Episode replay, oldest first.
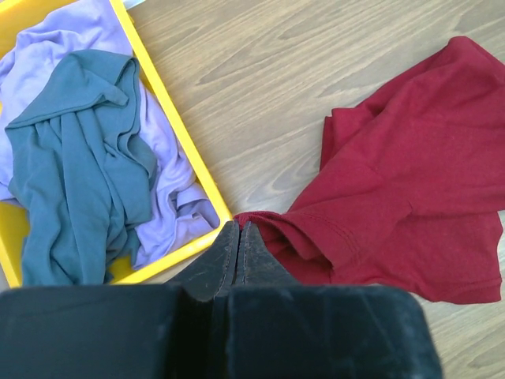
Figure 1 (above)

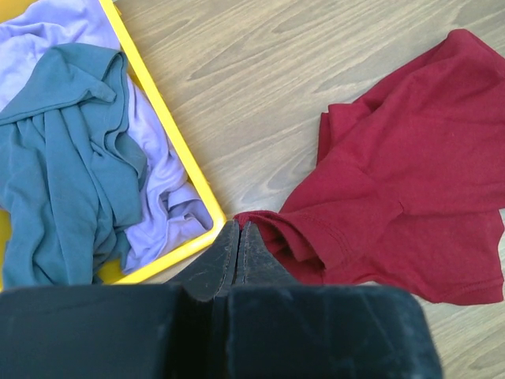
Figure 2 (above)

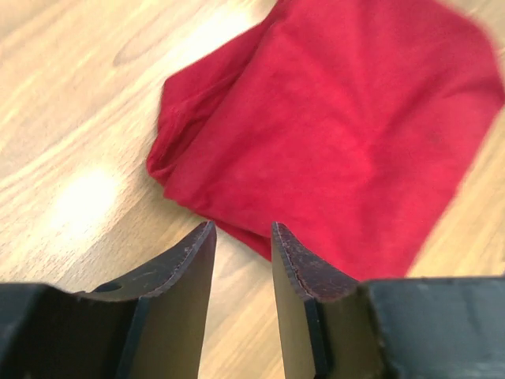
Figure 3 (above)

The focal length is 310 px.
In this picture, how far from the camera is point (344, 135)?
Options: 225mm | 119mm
225mm
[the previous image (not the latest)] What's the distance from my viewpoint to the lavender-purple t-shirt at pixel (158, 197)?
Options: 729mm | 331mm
331mm
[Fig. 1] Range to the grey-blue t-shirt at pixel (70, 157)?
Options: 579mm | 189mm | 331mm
331mm
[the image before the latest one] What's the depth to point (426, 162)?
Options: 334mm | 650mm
334mm
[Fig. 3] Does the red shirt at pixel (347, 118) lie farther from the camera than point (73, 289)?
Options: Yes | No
Yes
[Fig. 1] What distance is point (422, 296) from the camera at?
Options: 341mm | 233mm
341mm
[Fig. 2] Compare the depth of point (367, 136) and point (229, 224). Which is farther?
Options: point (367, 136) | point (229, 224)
point (367, 136)
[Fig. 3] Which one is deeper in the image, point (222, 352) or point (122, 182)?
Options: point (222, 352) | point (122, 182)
point (222, 352)
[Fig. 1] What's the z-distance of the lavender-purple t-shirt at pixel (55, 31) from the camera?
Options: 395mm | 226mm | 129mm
395mm
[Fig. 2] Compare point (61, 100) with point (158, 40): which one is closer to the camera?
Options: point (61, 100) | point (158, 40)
point (61, 100)
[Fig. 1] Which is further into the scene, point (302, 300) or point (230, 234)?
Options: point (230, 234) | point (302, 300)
point (230, 234)
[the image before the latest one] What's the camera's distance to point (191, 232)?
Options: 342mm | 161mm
342mm
